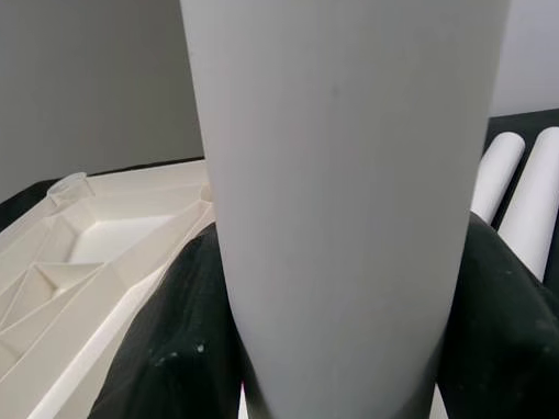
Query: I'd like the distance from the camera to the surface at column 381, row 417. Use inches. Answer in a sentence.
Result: Relative to the camera, the surface at column 381, row 417 sits at a depth of 2.5 in.
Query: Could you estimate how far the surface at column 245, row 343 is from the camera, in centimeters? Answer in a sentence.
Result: The estimated depth of the surface at column 245, row 343 from the camera is 6.4 cm.
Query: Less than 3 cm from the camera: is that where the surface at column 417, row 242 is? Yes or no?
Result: No.
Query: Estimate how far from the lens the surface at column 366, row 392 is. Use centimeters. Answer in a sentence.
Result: From the viewpoint of this photo, the surface at column 366, row 392 is 6.1 cm away.
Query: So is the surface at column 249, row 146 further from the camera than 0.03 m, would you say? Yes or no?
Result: Yes.
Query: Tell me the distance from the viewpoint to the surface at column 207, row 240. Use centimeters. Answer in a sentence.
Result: The z-distance from the camera to the surface at column 207, row 240 is 7.6 cm.
